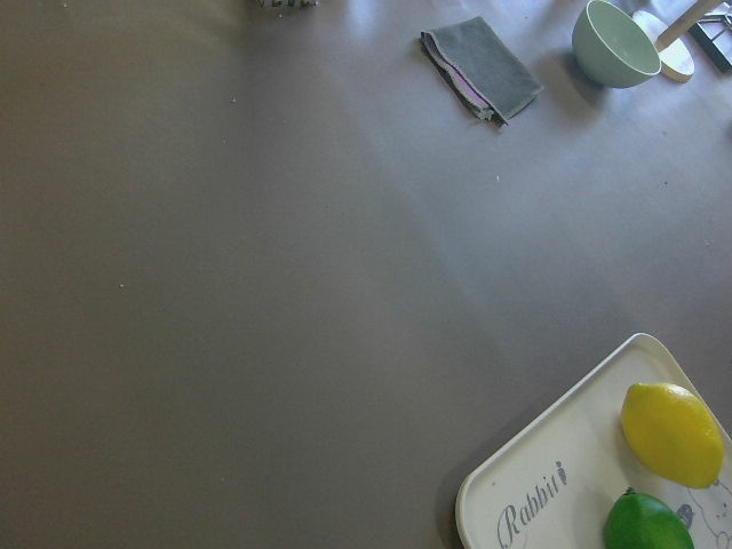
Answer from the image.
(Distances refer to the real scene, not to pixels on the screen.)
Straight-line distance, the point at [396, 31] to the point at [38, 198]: 41 cm.
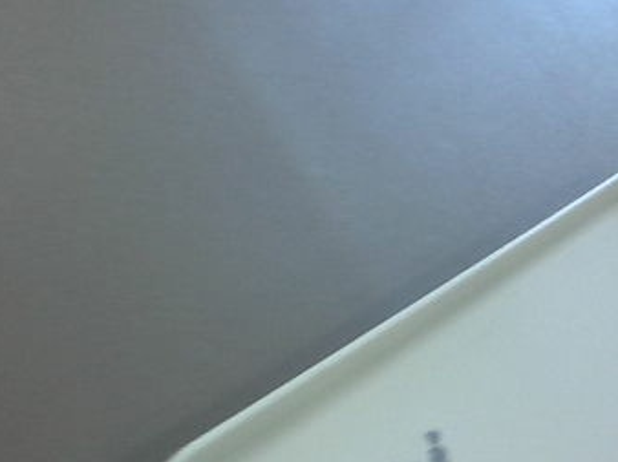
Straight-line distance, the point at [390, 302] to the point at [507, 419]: 5 cm.
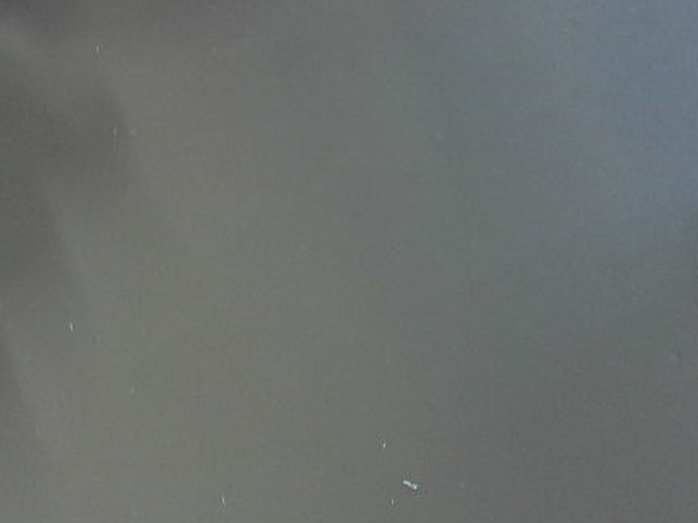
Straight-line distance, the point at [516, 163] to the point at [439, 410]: 12 cm.
